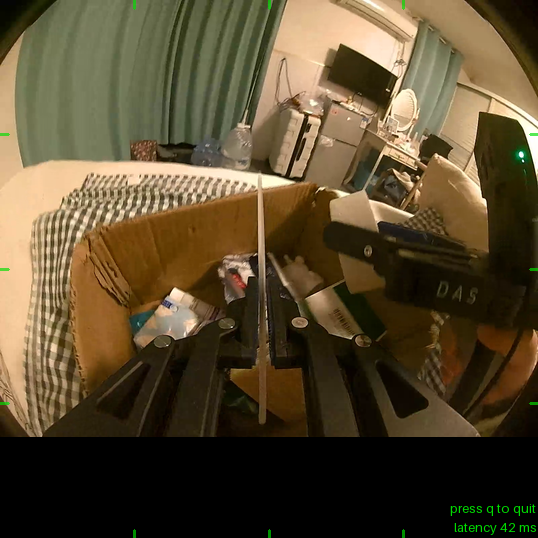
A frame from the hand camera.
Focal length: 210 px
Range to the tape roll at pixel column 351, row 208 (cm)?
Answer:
13.9 centimetres
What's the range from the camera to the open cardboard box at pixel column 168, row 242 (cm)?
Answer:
18.4 centimetres
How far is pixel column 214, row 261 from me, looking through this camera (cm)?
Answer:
24.4 centimetres
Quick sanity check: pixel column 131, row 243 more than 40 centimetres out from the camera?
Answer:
No
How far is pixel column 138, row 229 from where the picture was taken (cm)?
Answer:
15.5 centimetres
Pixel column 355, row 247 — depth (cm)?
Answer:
11.1 centimetres
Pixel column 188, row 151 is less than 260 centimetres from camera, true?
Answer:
Yes
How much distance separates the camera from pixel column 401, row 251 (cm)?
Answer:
7.8 centimetres
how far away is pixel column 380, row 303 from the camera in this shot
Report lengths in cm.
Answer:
19.9 centimetres
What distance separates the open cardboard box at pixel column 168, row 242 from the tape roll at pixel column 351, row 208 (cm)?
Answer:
16.3 centimetres
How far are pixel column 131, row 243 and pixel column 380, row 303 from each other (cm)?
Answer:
26.6 centimetres
